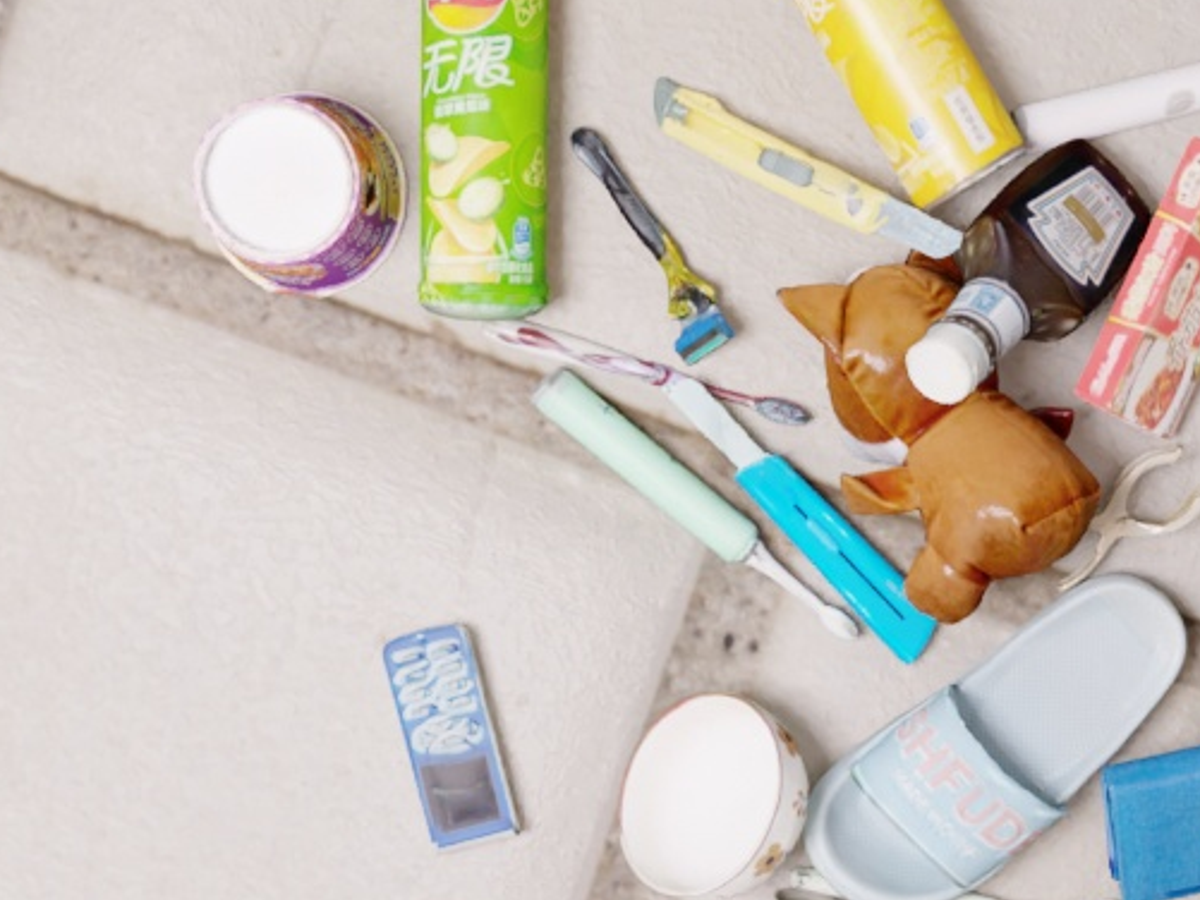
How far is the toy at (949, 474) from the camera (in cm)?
117.1
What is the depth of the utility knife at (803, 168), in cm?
118.5
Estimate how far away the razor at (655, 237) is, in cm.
120.1
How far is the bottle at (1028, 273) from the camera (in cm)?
114.2
